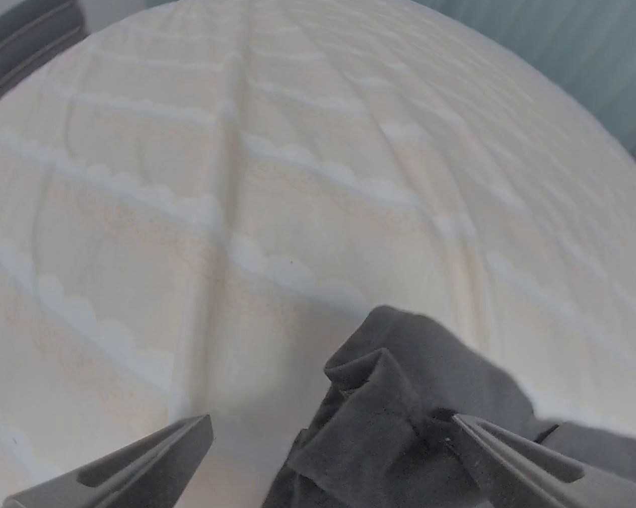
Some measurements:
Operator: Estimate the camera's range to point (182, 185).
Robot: Maybe 5.8 in.
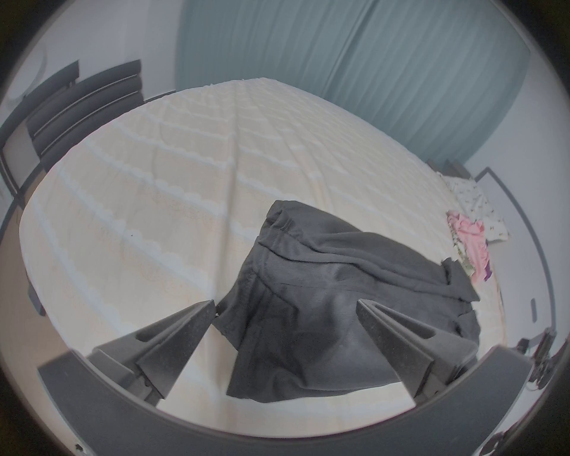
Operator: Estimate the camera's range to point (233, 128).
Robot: Maybe 11.2 in.
